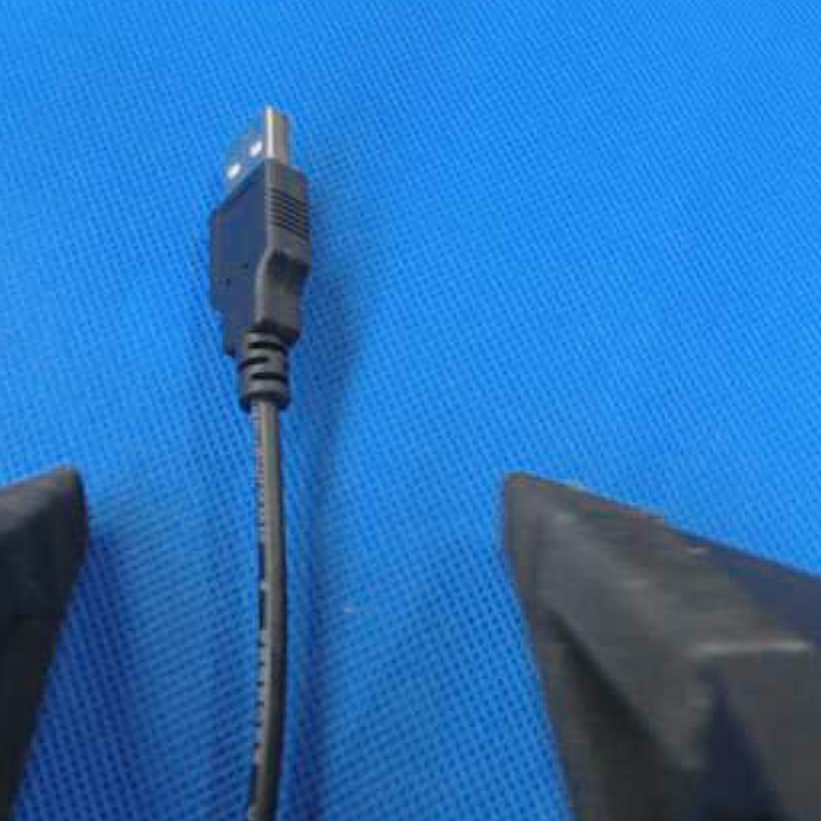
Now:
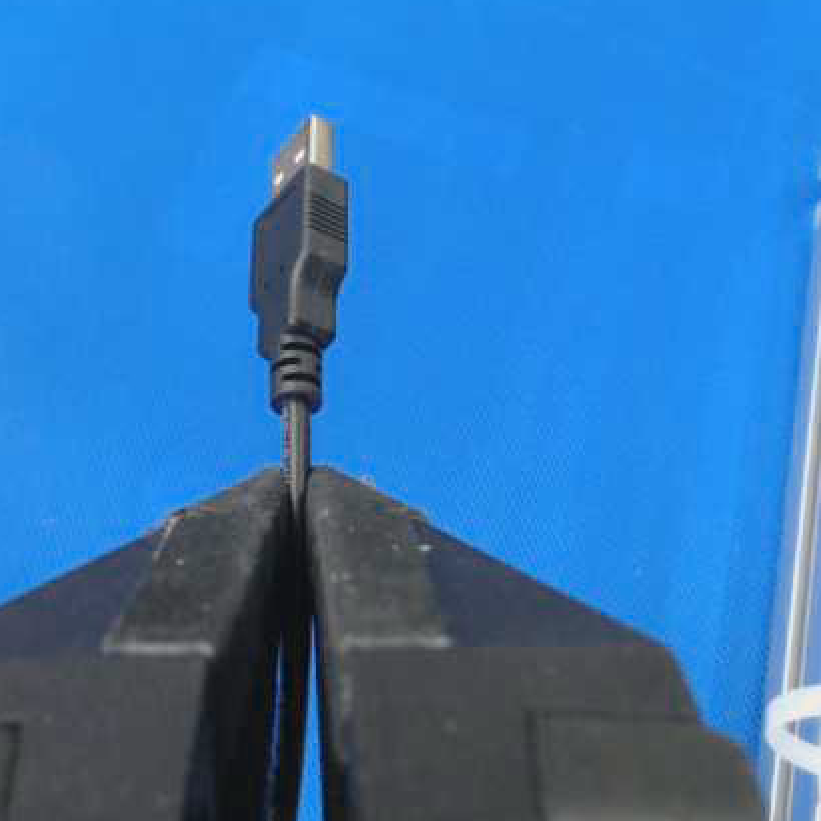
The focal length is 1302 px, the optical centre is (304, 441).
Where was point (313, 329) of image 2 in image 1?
moved
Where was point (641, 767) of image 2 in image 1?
on the gripper
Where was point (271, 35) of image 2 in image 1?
out of view
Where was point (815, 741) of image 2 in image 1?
out of view
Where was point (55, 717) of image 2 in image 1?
on the gripper
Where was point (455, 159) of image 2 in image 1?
out of view
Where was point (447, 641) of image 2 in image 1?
on the gripper
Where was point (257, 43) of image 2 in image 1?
out of view
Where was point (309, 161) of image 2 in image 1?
moved
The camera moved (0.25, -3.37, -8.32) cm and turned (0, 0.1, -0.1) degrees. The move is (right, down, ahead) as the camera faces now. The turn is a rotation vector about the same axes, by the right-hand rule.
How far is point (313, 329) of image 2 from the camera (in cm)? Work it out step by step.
In image 1: it moved, so can't triangulate
Depth by eye ≈ 14.8 cm
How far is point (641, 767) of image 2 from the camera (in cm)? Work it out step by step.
In image 1: it moves with the camera, so can't triangulate
Depth by eye ≈ 7.9 cm
